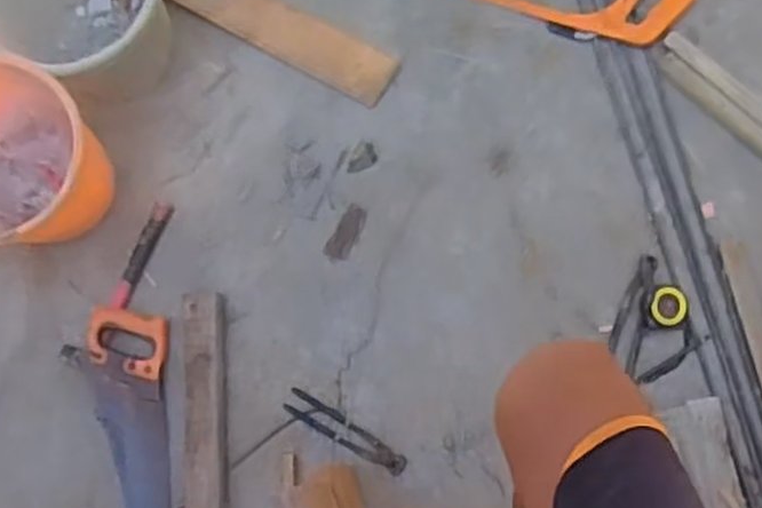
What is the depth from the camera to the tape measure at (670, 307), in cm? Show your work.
Opposite edges: (667, 284), (667, 330)
True size parallel to the image plane ≈ 7.2 cm
Size in pixels = 330 - 284 = 46 px
Focal length ≈ 880 px
Depth = focal length × true size / size in pixels = 880 × 7.2 / 46 = 137.7 cm
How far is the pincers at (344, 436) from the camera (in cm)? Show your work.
Opposite edges: (288, 401), (404, 470)
True size parallel to the image plane ≈ 21.8 cm
Size in pixels = √((404 - 288)² + (470 - 401)²) = 135 px
Depth = focal length × true size / size in pixels = 880 × 21.8 / 135 = 142.1 cm
